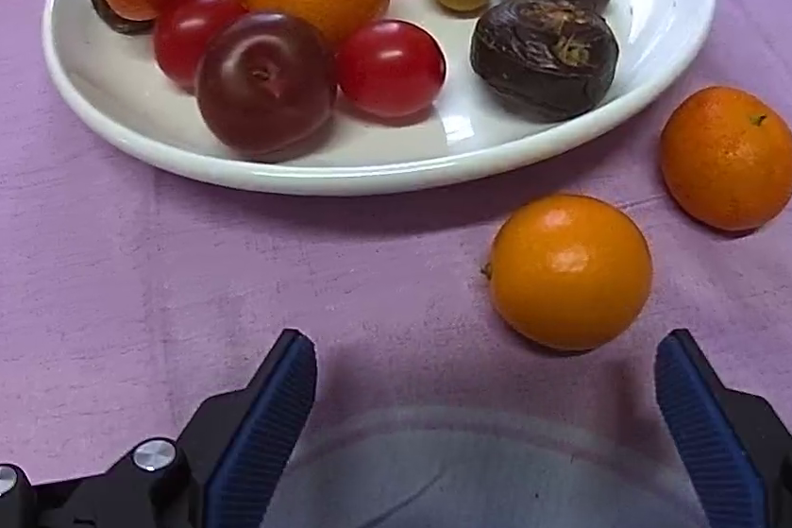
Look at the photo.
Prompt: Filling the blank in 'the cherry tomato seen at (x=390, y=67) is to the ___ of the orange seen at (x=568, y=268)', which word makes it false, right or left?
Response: right

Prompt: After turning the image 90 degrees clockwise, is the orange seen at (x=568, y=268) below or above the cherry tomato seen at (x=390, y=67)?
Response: below

